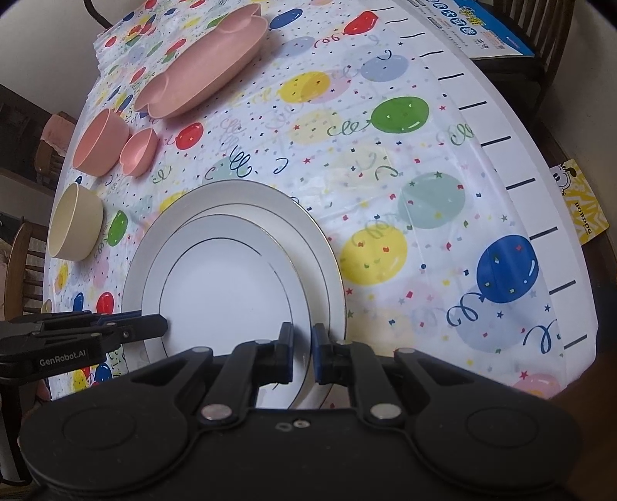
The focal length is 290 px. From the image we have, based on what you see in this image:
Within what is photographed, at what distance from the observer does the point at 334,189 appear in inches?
8.16

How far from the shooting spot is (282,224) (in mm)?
171

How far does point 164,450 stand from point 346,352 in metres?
0.072

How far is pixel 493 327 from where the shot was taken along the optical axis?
0.472 ft

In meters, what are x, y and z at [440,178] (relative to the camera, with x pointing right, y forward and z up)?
(0.095, 0.176, 0.058)

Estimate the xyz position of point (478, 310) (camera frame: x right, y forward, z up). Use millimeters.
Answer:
(108, 151, -29)

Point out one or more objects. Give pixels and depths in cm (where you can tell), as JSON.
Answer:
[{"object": "large plate", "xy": [246, 192], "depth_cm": 18.4}, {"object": "small plate", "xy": [228, 292], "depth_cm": 17.8}, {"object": "booklet", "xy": [493, 27]}]

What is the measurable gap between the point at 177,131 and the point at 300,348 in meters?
0.302

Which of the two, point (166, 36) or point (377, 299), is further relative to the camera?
point (166, 36)

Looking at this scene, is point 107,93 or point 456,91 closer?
point 456,91

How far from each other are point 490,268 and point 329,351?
0.121 m

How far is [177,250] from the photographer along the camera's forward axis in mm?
199

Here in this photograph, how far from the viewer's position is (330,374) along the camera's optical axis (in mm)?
96

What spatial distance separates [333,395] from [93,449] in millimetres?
145

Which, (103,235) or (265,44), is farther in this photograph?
(103,235)

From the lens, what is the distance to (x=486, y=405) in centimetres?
5.1

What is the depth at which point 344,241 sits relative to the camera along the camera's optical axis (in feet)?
0.641

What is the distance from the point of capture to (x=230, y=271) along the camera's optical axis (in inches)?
7.06
